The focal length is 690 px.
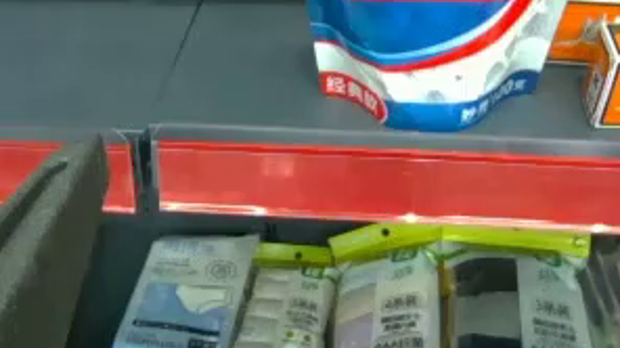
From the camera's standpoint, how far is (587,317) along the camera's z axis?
0.72 meters

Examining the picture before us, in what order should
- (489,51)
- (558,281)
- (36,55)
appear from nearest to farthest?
(489,51) → (36,55) → (558,281)

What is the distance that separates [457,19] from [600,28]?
3.72 inches

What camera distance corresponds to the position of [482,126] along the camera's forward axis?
39.1cm

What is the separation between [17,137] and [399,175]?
0.22 m

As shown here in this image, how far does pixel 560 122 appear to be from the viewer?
396 millimetres

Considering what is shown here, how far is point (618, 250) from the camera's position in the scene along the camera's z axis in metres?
0.79

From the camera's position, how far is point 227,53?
0.46 metres

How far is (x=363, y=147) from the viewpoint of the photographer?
38.9 centimetres

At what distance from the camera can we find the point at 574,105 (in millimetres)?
408

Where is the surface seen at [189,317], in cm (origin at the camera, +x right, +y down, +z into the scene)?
(-13.6, 15.8, 76.4)

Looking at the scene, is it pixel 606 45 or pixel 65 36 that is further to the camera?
pixel 65 36

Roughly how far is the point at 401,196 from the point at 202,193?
113mm

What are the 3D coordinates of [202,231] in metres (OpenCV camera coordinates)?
(-0.137, 0.072, 0.859)

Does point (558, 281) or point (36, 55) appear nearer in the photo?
point (36, 55)

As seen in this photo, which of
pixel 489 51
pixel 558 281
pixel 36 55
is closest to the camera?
pixel 489 51

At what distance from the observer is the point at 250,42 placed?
468 millimetres

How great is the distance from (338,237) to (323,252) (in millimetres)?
32

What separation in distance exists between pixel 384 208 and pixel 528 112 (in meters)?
0.10

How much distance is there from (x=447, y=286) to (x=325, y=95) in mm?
381

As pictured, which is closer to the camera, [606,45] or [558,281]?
[606,45]

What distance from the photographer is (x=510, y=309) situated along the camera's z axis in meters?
0.69

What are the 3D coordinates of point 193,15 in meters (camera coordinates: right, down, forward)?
(-0.085, -0.113, 0.501)
